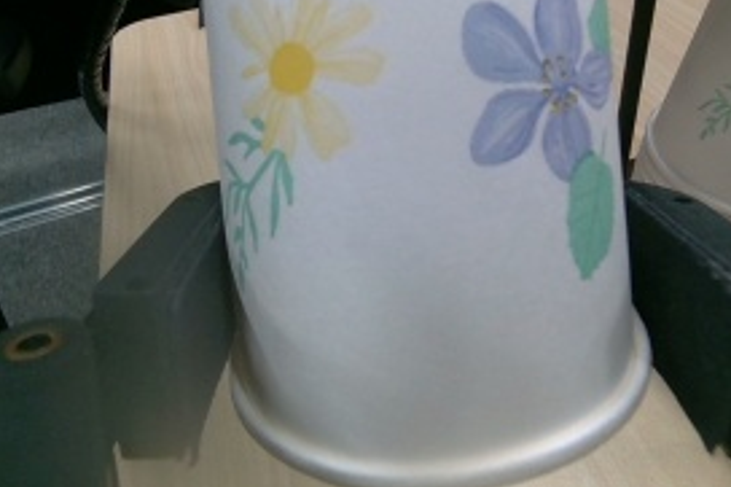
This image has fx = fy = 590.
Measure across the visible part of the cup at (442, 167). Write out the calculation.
Real size ≈ 4.3 cm
Edge pixels: (221, 185), (615, 154)
Size in pixels = sqrt((615 - 221)^2 + (185 - 154)^2) = 395 px
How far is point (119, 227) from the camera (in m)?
0.271
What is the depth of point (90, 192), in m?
1.324
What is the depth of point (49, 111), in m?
1.593
